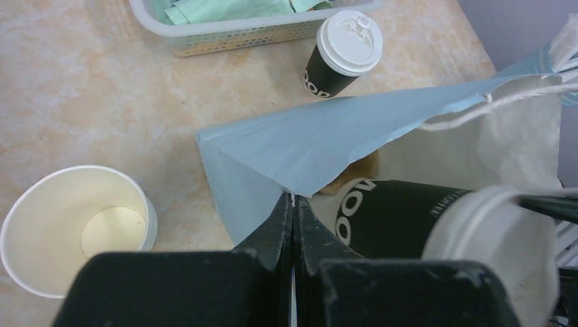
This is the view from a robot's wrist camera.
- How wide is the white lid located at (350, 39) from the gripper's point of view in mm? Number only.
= 85
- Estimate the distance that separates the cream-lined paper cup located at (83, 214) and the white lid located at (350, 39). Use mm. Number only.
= 357
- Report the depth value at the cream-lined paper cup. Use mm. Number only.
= 276
